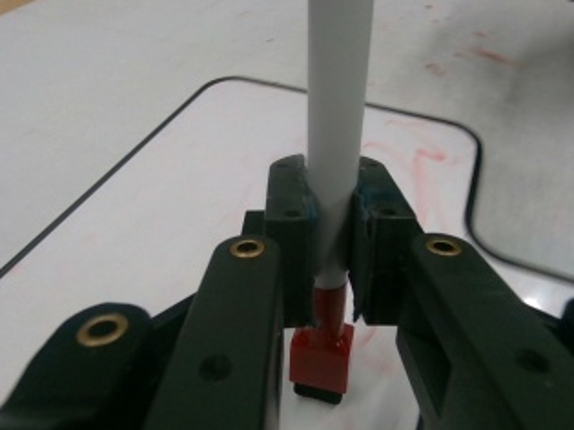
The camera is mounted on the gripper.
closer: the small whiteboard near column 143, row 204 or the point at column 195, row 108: small whiteboard near column 143, row 204
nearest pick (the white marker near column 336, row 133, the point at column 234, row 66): white marker near column 336, row 133
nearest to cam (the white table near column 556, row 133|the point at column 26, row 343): point at column 26, row 343
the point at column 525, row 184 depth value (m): 0.18
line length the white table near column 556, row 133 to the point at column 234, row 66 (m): 0.20
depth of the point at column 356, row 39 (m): 0.07
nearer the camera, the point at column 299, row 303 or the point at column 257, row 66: point at column 299, row 303
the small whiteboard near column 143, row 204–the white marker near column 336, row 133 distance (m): 0.12
